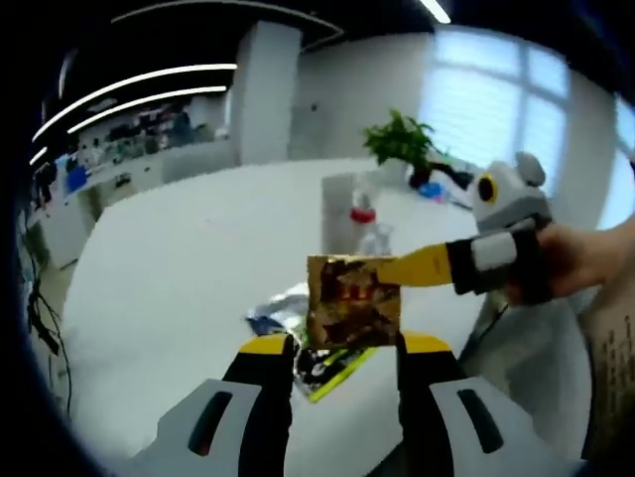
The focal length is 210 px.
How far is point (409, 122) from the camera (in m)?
0.941
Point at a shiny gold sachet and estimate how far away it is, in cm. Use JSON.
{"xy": [353, 308], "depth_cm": 13.2}
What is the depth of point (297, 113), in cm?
291.2
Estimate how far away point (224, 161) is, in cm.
100.5
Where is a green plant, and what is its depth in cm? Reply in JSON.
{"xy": [402, 139], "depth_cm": 87.3}
